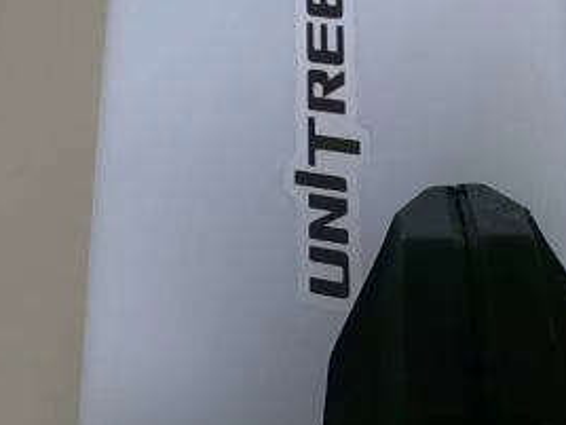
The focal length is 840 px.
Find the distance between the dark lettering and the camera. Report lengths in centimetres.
12.9cm

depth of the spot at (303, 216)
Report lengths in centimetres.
12.7cm

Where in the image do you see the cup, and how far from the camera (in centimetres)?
The camera can't see the cup from here.

